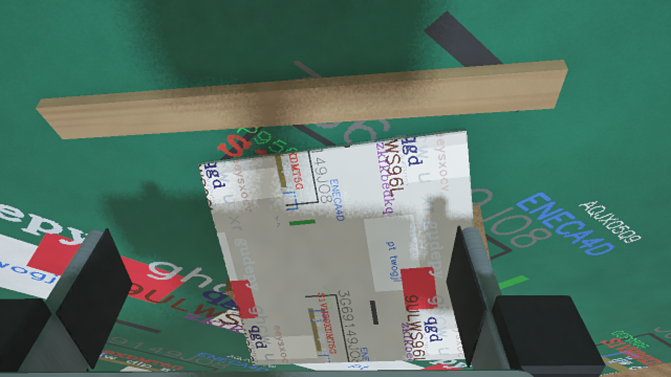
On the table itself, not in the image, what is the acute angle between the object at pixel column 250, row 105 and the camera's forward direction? 81°
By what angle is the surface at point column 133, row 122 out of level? 0°
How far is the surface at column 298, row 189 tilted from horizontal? 34°
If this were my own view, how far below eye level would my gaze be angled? 37°
